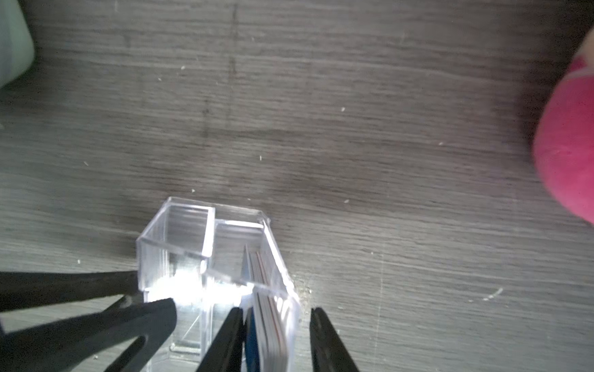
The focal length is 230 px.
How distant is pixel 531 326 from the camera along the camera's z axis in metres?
0.145

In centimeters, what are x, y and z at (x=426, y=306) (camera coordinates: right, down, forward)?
(7.8, 6.8, 14.3)

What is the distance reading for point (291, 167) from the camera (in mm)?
128

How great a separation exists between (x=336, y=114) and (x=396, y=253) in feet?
0.270

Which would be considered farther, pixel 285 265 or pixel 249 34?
pixel 285 265

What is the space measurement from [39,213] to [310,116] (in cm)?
17.9

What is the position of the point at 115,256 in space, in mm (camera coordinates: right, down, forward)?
(-117, 42, 139)

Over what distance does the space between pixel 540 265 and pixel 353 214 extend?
10.7 cm

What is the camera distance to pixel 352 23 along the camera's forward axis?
11.4 centimetres

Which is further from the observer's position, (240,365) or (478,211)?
(478,211)

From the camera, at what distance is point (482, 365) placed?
0.151 meters

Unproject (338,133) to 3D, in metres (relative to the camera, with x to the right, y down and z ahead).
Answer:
(0.022, -0.026, 0.124)

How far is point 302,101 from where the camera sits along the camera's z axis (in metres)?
0.121

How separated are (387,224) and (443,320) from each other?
6.8 cm

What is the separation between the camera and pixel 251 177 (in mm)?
129

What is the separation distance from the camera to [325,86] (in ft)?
0.393

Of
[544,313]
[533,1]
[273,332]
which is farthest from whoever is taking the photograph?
[544,313]

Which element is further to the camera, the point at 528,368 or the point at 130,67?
the point at 528,368

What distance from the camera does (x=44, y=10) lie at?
11.2cm

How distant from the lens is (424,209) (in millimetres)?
132

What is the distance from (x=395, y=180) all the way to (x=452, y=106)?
1.71 inches

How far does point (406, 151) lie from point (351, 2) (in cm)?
7.4

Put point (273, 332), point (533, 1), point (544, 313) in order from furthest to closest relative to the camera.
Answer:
point (544, 313), point (533, 1), point (273, 332)
